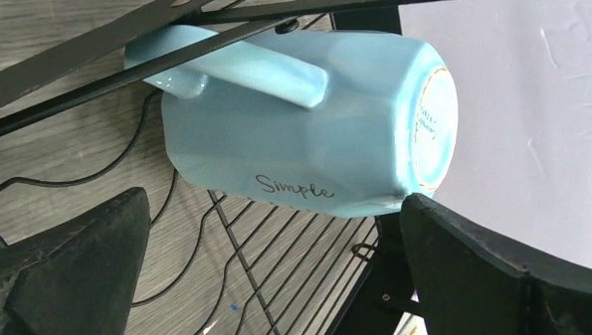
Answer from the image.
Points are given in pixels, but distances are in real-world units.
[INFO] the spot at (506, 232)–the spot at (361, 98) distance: 15.7 inches.
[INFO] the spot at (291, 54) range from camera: 6.2 inches.
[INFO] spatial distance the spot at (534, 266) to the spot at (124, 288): 4.2 inches.
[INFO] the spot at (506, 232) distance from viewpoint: 18.6 inches.
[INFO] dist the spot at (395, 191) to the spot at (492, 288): 2.5 inches.
